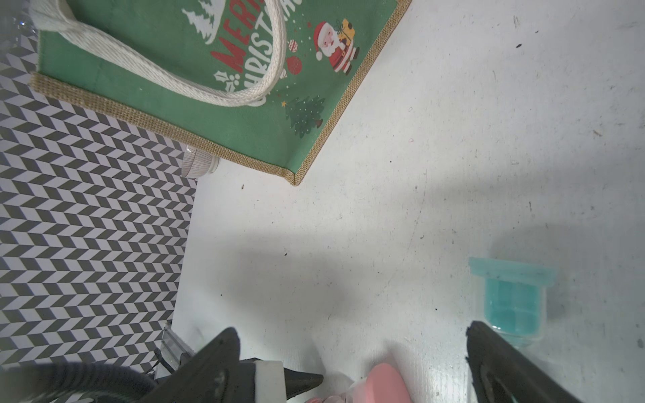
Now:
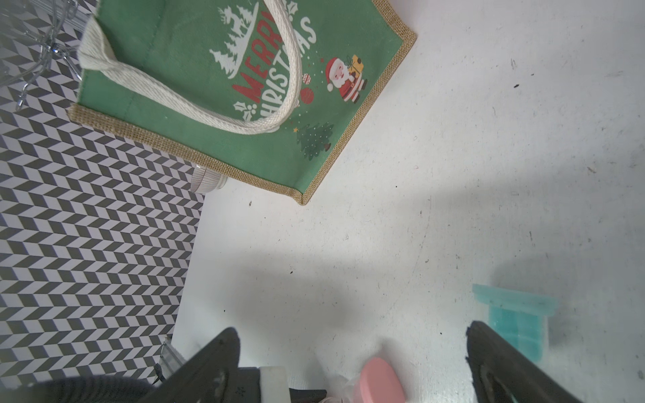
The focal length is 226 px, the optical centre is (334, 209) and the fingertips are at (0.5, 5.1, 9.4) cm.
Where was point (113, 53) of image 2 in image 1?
[71, 11]
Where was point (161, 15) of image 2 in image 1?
out of view
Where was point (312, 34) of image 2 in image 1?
out of view
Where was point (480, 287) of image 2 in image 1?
[476, 259]
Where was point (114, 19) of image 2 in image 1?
out of view
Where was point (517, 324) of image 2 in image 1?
[514, 296]
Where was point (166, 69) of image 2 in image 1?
[134, 31]
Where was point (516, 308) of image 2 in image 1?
[514, 279]
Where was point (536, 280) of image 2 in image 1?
[535, 252]
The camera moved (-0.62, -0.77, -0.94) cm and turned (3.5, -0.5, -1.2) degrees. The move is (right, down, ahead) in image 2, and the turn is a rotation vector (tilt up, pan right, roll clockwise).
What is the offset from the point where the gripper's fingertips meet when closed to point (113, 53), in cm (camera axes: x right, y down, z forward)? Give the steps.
Match in image 1: (71, 11)
Lens distortion: small
Without the rotation = (71, 11) rotated by (-3.5, 0.5, 1.2) degrees = (92, 31)
Parallax in y = 31 − 53 = -22 px
Pixels from centre = 31 − 209 = -178 px
Depth = (focal length × move down − pixels from centre × move ahead) ÷ parallax = (226 × (-0.77) − (-178) × (-0.94)) ÷ (-22) = (-174.02 − 167.32) ÷ (-22) = -341.34 ÷ (-22) = 15.5 cm
Right of the camera ≈ -15.3 cm
Down from the camera ≈ -10.0 cm
From the fingertips = (right, down, depth) − fingertips = (-15.3, -10.0, 15.5) − (0.5, 5.1, 9.4) = (-15.8, -15.1, 6.1) cm
Between the fingers? no
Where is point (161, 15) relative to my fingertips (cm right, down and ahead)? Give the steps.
Match in image 1: out of view, so can't triangulate
Depth by eye ≈ 16.5 cm
Right of the camera ≈ -12.8 cm
Down from the camera ≈ -13.3 cm
From the fingertips = (right, down, depth) − fingertips = (-12.8, -13.3, 16.5) − (0.5, 5.1, 9.4) = (-13.3, -18.4, 7.1) cm
Between the fingers? no
